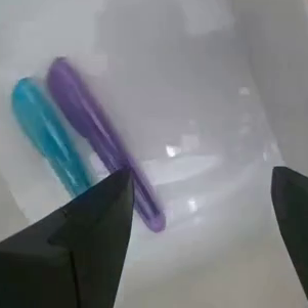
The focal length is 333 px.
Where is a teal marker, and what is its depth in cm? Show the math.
Pixel: (50, 139)
Edges: (34, 146), (64, 128)
Apparent span = sqrt((64 - 34)^2 + (146 - 128)^2) = 35 px
Actual span: about 1.5 cm
Depth = focal length * actual span / apparent span = 333 * 1.5 / 35 = 14.3 cm
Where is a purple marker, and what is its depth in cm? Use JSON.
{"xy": [101, 139], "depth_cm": 14.8}
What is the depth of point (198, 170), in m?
0.159
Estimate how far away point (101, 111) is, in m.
0.147
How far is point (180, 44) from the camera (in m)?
0.144
